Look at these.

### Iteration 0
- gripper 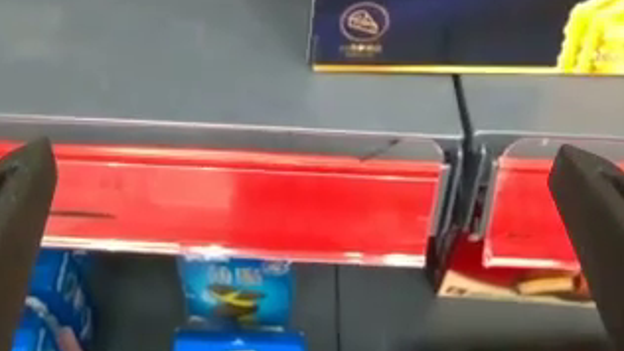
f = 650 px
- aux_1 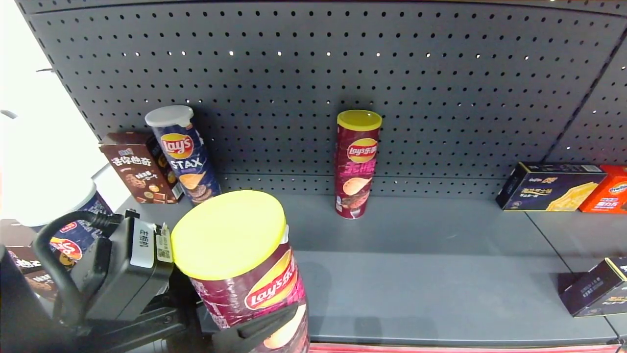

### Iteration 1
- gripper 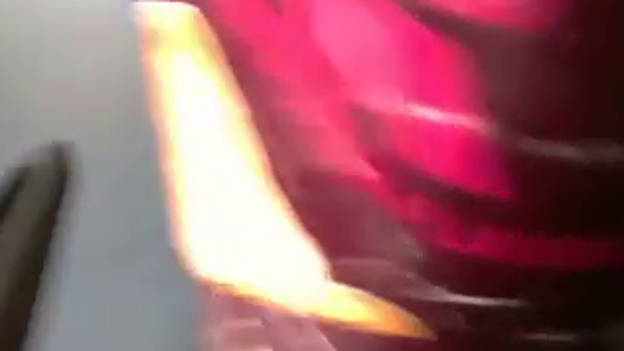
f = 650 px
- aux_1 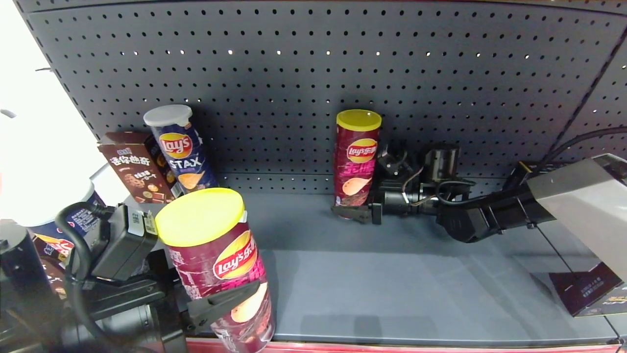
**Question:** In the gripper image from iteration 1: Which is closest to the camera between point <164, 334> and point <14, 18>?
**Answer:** point <164, 334>

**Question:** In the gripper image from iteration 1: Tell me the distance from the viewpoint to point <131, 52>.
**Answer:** 23.1 cm

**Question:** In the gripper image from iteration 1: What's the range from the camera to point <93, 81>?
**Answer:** 22.0 cm

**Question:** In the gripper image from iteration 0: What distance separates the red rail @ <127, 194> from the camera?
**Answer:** 23.5 cm

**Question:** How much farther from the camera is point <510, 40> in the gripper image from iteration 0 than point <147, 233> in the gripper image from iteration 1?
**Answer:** 7.0 cm

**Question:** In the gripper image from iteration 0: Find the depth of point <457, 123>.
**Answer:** 24.4 cm

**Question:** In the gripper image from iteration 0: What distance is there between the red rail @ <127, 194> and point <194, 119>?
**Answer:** 3.8 cm

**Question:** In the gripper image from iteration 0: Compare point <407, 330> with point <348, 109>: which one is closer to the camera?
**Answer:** point <348, 109>

